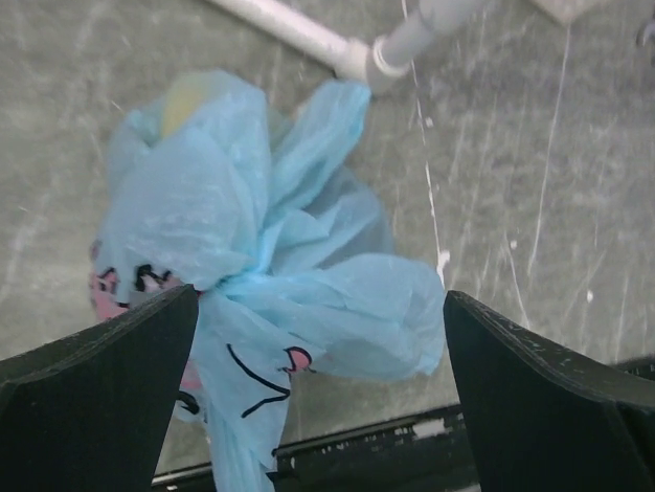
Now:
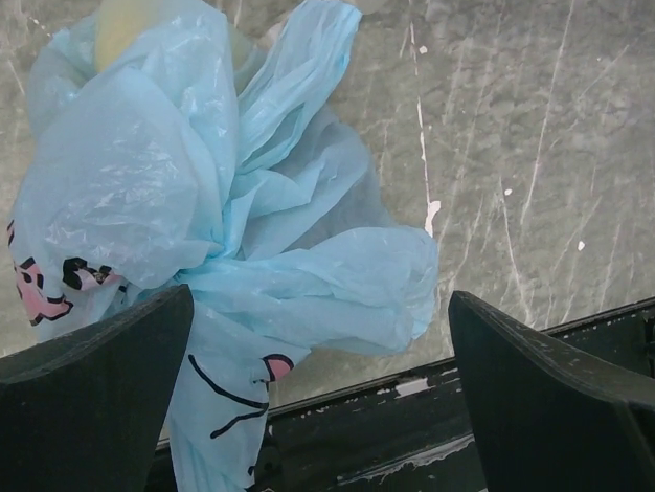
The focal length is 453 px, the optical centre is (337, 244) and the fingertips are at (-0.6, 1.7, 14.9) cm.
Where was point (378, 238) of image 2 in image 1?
[385, 263]
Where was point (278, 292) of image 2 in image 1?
[300, 298]
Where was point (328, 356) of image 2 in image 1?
[348, 391]
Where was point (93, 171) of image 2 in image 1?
[163, 198]
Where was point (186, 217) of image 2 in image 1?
[230, 233]
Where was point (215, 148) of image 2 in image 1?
[253, 185]
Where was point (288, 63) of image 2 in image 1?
[312, 128]
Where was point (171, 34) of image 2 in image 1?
[223, 105]
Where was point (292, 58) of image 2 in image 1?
[315, 124]
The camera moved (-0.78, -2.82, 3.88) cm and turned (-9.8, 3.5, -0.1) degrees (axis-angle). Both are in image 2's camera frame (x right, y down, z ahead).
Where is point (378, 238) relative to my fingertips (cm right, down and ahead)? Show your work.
Same point in image 1: (385, 263)
Lens distortion: small
Without the rotation = (385, 263) rotated by (9.8, -3.5, 0.1) degrees = (357, 185)
Shift in y = 185 - 238 = -53 px
Pixels from centre = 185 - 244 = -59 px
Depth = (focal length * move down - pixels from centre * move ahead) / shift = (453 * (-2.82) - (-59) * 3.88) / (-53) = (-1277.46 - (-228.92)) / (-53) = -1048.54 / (-53) = 19.8 cm
Right of the camera = (x - centre x) * depth / focal length = (378 - 337) * 19.8 / 453 = 1.8 cm
Down from the camera = (y - centre y) * depth / focal length = (238 - 244) * 19.8 / 453 = -0.3 cm
From the fingertips = (right, down, depth) - fingertips = (1.8, -0.3, 19.8) - (-0.6, 1.7, 14.9) = (2.4, -2.0, 4.9) cm
Would the fingertips close on that exact spot? no
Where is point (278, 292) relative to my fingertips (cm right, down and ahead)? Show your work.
Same point in image 1: (300, 298)
Lens distortion: small
Without the rotation = (300, 298) rotated by (9.8, -3.5, 0.1) degrees = (272, 220)
Shift in y = 220 - 292 = -72 px
Pixels from centre = 220 - 244 = -24 px
Depth = (focal length * move down - pixels from centre * move ahead) / shift = (453 * (-2.82) - (-24) * 3.88) / (-72) = (-1277.46 - (-93.12)) / (-72) = -1184.34 / (-72) = 16.4 cm
Right of the camera = (x - centre x) * depth / focal length = (278 - 337) * 16.4 / 453 = -2.1 cm
Down from the camera = (y - centre y) * depth / focal length = (292 - 244) * 16.4 / 453 = 1.7 cm
From the fingertips = (right, down, depth) - fingertips = (-2.1, 1.7, 16.4) - (-0.6, 1.7, 14.9) = (-1.5, 0.0, 1.5) cm
Would the fingertips close on that exact spot? maybe
